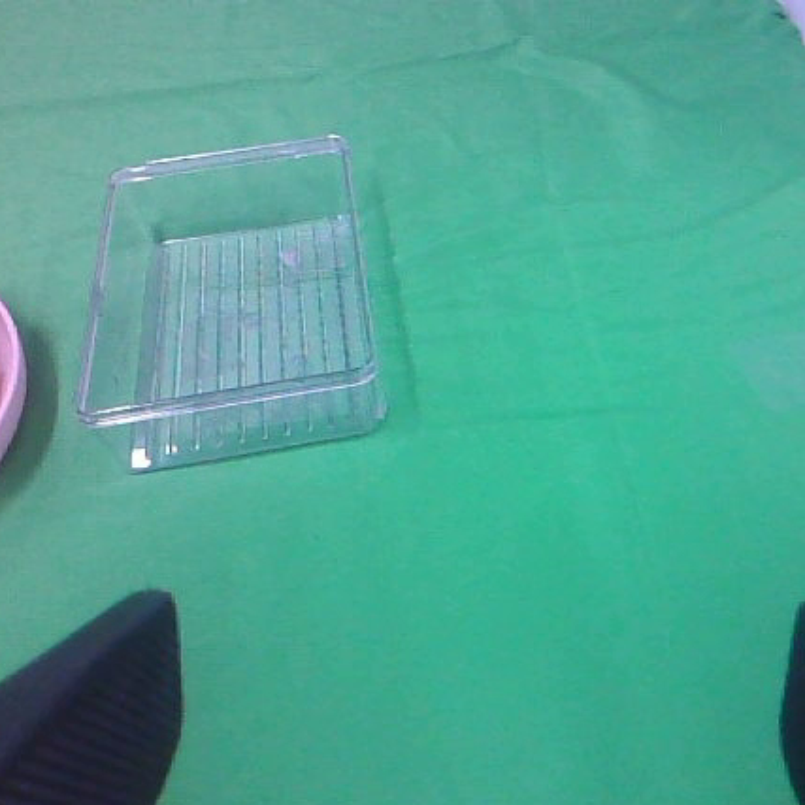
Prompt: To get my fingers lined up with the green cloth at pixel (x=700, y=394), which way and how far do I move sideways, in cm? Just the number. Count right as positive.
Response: +10.8

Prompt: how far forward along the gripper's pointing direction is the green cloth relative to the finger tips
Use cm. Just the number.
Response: 32.3

